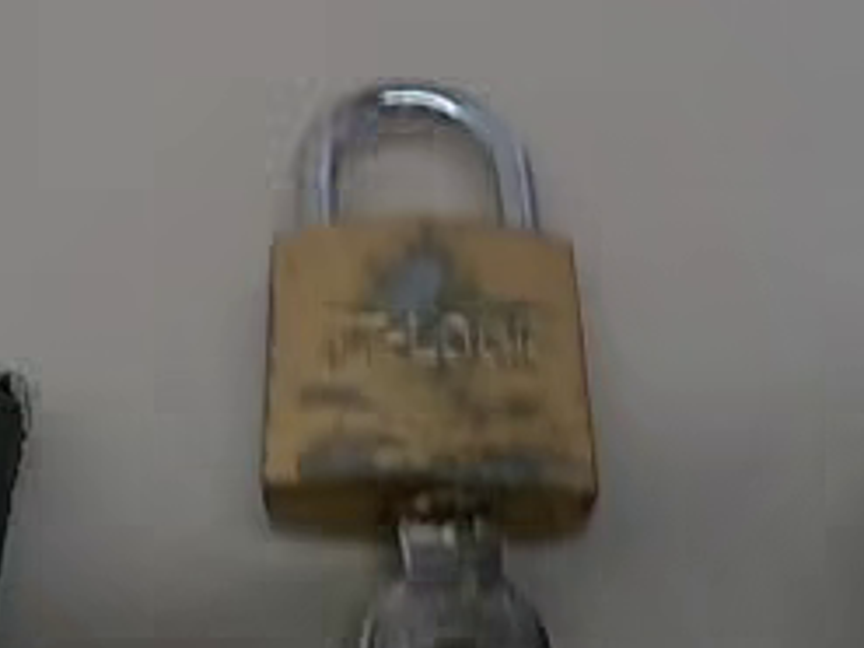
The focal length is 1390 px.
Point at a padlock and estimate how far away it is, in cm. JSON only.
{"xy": [428, 366], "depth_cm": 9.6}
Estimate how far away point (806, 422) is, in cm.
10.6
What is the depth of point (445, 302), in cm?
9.9
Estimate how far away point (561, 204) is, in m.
0.117
